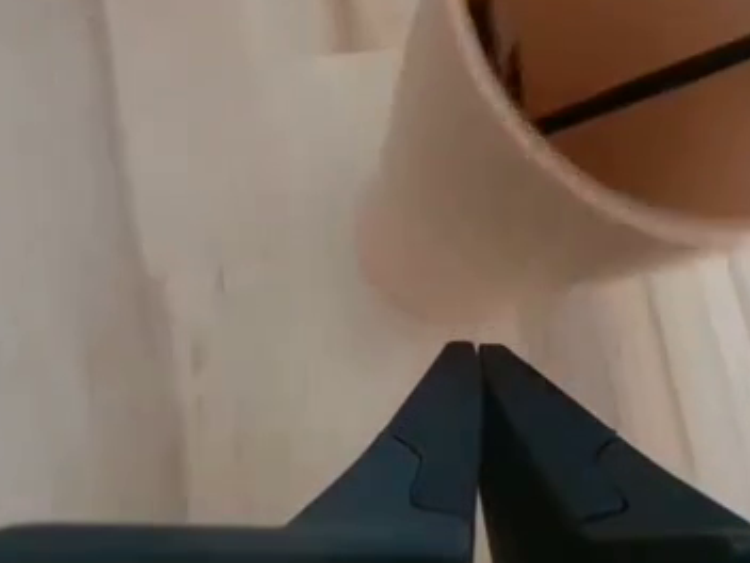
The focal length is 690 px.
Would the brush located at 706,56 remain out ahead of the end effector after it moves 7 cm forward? no
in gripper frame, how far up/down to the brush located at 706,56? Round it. 0.05 m up
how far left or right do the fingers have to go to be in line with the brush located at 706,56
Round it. 0.04 m right
